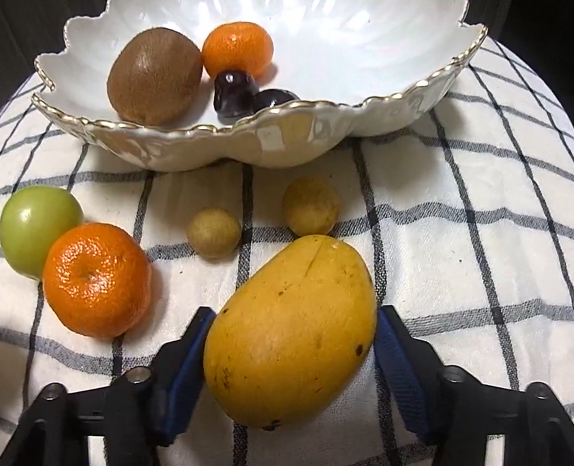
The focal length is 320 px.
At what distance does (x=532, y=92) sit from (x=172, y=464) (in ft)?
1.183

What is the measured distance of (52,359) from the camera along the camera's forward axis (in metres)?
0.115

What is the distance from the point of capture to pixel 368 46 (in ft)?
0.690

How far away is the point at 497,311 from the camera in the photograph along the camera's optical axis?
11.9 centimetres

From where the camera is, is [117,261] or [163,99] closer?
[117,261]

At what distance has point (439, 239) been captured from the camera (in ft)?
0.458

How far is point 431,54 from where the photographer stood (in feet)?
0.524

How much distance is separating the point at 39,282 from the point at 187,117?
0.129 metres

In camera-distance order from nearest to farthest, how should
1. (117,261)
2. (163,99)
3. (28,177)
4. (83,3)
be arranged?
(117,261), (163,99), (28,177), (83,3)

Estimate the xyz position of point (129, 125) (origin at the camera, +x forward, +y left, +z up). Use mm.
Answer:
(89, 51, 34)

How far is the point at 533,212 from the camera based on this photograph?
0.472ft

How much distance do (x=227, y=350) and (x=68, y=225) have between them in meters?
0.095

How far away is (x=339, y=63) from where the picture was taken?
0.207 m

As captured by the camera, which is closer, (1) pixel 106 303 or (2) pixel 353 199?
(1) pixel 106 303

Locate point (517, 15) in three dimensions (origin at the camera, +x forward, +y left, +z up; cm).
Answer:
(45.3, -52.4, 49.8)

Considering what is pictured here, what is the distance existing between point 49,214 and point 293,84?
164 mm

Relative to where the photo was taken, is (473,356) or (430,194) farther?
(430,194)

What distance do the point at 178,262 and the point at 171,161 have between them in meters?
0.046

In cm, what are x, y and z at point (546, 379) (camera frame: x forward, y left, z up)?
(9.9, -12.0, -6.9)

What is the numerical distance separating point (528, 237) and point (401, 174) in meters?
0.081

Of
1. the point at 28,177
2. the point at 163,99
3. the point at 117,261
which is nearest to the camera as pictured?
the point at 117,261

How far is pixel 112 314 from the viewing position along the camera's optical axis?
0.102 metres

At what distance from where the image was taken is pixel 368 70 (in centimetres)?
19.6
